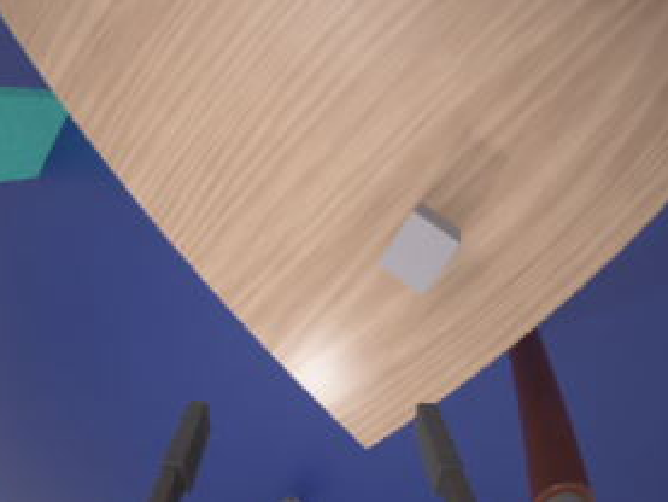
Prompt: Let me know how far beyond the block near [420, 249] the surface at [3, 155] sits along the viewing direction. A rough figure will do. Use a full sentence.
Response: How much farther the surface at [3, 155] is than the block near [420, 249] from the camera: 910 mm.

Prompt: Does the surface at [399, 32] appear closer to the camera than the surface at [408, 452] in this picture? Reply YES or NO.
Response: YES

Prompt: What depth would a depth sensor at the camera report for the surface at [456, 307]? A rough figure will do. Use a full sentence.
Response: Looking through the camera, the surface at [456, 307] is about 486 mm away.

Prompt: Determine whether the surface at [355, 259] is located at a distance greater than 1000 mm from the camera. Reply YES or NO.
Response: NO

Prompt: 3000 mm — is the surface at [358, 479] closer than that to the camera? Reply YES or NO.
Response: YES

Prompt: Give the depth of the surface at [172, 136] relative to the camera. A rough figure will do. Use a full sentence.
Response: From where the picture was taken, the surface at [172, 136] is about 544 mm away.

